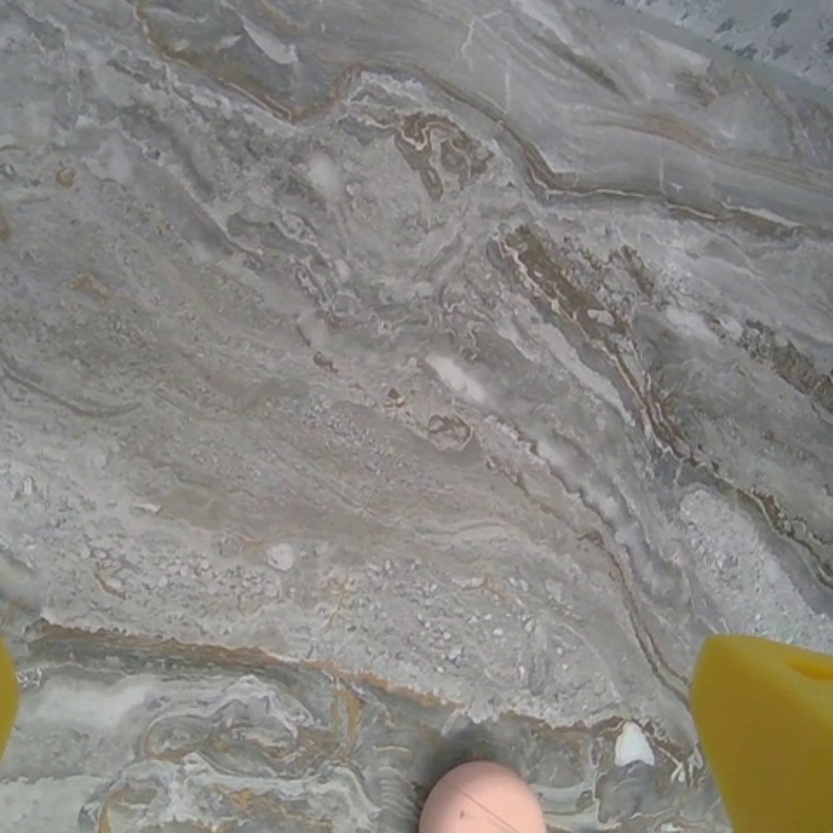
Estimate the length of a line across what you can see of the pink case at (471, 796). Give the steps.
Actual span ≈ 4.1 cm
Endpoints: (427, 796), (535, 796)
Span in the image = 535 − 427 = 108 px
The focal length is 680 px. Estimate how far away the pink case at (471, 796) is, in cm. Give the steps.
Distance from the camera = focal length × actual span ÷ span in the image = 680 × 4.1 ÷ 108 = 25.8 cm
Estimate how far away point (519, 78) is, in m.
0.37
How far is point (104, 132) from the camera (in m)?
0.28
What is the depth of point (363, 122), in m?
0.33
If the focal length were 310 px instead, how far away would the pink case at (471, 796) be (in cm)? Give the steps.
Distance from the camera = focal length × actual span ÷ span in the image = 310 × 4.1 ÷ 108 = 11.8 cm
